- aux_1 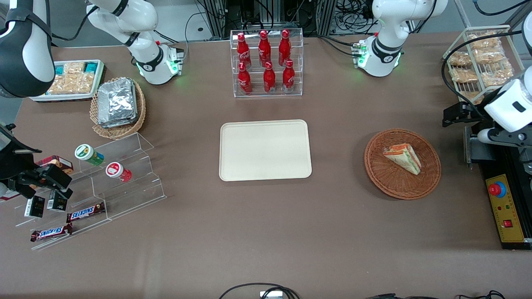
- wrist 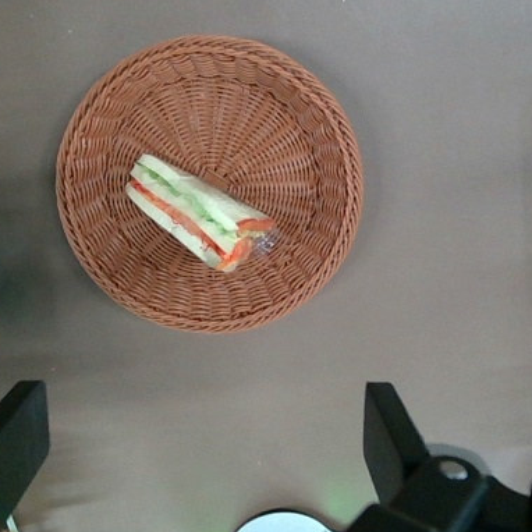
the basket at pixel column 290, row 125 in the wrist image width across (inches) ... 11
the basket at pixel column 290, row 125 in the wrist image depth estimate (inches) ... 21
